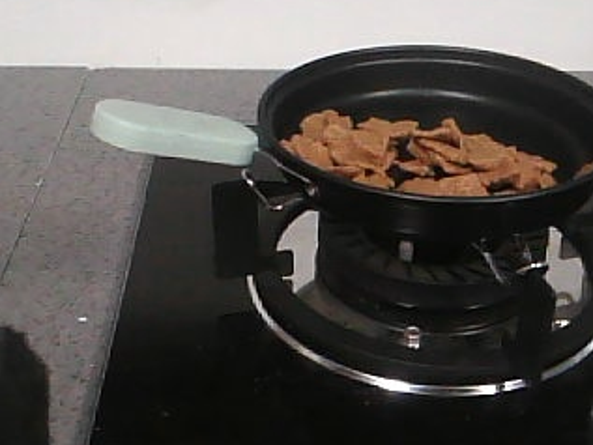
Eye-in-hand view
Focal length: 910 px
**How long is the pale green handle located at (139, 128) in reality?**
63 millimetres.

